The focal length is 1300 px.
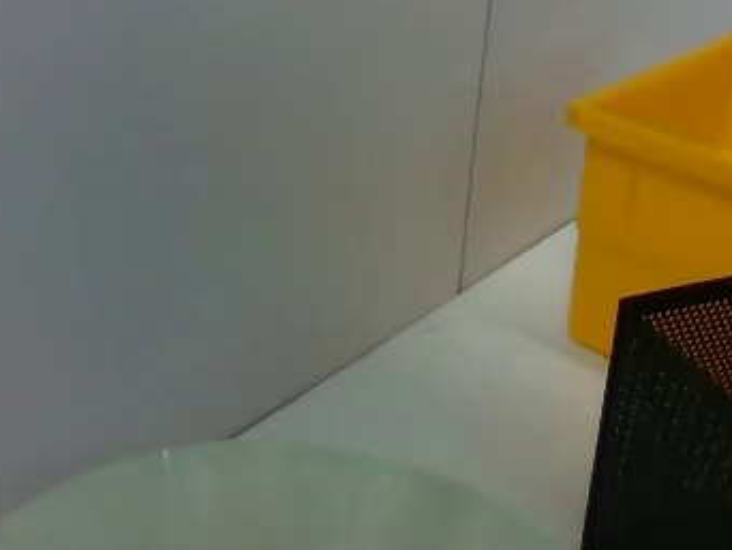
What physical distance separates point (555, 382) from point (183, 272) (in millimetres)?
194

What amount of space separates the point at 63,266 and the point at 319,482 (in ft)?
0.367

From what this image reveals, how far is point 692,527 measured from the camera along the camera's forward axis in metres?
0.421

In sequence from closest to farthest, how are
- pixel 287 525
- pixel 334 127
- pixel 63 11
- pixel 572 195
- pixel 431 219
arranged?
pixel 63 11, pixel 287 525, pixel 334 127, pixel 431 219, pixel 572 195

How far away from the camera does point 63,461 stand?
45.3 centimetres

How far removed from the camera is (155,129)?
16.88 inches

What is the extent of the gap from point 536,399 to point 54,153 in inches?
10.21

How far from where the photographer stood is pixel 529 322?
0.624 metres

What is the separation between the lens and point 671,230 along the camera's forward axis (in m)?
0.540

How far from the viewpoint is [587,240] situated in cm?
57.5

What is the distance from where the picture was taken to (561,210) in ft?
2.299

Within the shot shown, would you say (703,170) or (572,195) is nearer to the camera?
(703,170)

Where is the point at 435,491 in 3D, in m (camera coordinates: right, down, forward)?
(0.022, 0.071, 0.431)

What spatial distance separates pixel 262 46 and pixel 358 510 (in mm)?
164

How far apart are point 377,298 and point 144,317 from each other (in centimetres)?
15.0

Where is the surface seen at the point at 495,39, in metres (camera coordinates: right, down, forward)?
(0.057, -0.105, 0.582)

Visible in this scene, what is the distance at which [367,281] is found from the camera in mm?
570

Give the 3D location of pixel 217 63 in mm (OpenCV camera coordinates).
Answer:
(-51, -73, 442)

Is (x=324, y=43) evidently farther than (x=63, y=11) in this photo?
Yes

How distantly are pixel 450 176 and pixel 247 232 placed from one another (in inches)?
5.37

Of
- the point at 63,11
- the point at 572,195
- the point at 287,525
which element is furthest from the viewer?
the point at 572,195

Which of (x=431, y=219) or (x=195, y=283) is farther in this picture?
(x=431, y=219)

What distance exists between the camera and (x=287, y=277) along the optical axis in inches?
20.53
